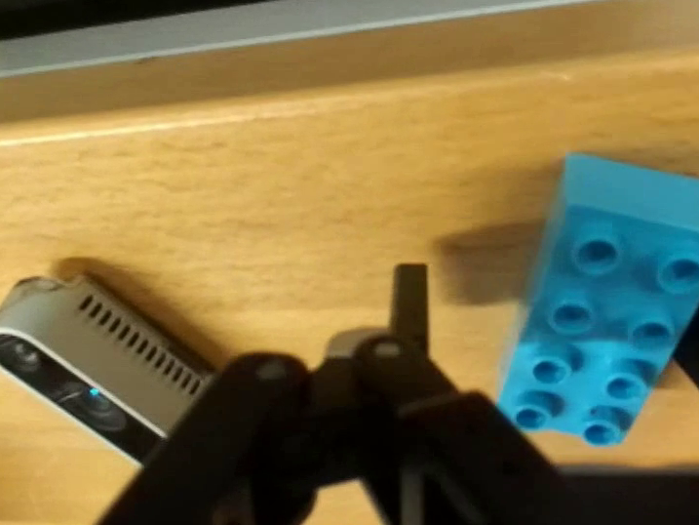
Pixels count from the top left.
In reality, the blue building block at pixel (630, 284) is 3 cm wide.
